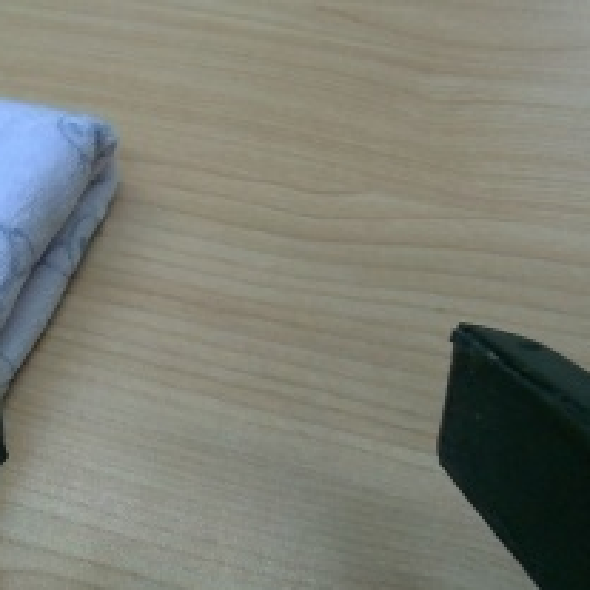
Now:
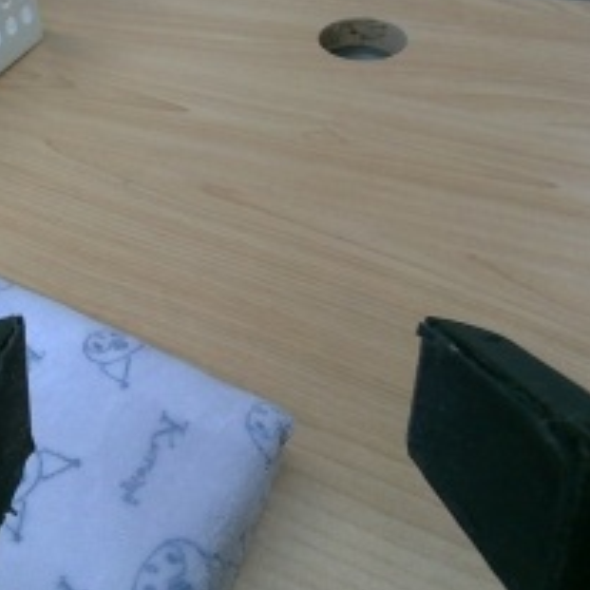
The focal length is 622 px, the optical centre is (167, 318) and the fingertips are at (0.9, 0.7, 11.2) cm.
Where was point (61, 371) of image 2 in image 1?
out of view
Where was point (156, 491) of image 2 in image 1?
out of view
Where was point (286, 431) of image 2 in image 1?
[106, 137]
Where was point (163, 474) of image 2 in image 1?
out of view
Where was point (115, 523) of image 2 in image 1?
out of view
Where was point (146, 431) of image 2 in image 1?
out of view
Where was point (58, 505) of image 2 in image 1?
out of view
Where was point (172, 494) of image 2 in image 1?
out of view
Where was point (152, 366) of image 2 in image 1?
out of view
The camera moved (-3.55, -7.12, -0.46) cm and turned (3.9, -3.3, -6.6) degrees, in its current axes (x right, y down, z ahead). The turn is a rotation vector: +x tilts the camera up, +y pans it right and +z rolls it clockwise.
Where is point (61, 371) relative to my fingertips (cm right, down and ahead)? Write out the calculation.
Same point in image 1: out of view, so can't triangulate
Estimated depth ~ 19.4 cm
Right of the camera = (x - centre x) * depth / focal length = (61 - 167) * 19.4 / 622 = -3.3 cm
Down from the camera = (y - centre y) * depth / focal length = (371 - 318) * 19.4 / 622 = 1.7 cm
Offset = (right, down, depth) - fingertips = (-3.3, 1.7, 19.4) - (0.9, 0.7, 11.2) = (-4.2, 1.0, 8.2) cm
Between the fingers? no
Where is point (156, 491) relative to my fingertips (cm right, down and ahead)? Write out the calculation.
Same point in image 1: out of view, so can't triangulate
Estimated depth ~ 16.3 cm
Right of the camera = (x - centre x) * depth / focal length = (156 - 167) * 16.3 / 622 = -0.3 cm
Down from the camera = (y - centre y) * depth / focal length = (491 - 318) * 16.3 / 622 = 4.5 cm
Offset = (right, down, depth) - fingertips = (-0.3, 4.5, 16.3) - (0.9, 0.7, 11.2) = (-1.2, 3.8, 5.1) cm
Between the fingers? no
